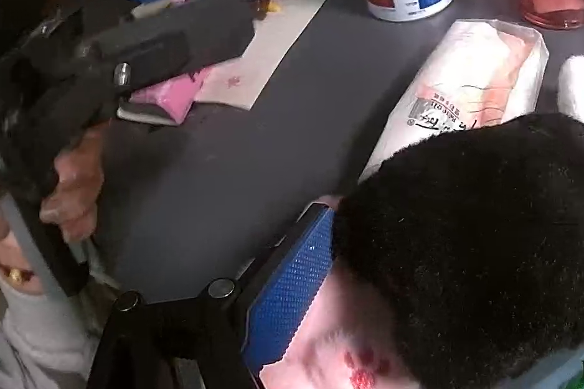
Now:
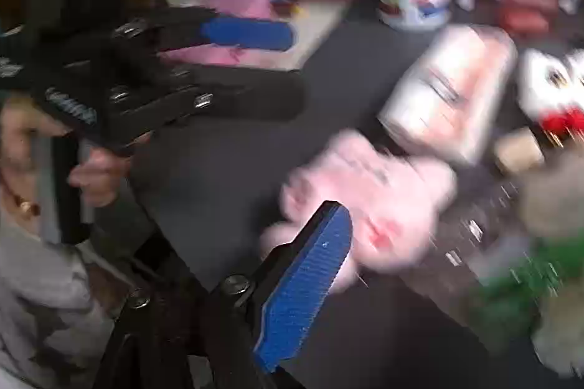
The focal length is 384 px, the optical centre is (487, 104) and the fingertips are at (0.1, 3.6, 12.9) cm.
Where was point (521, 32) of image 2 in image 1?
[550, 17]
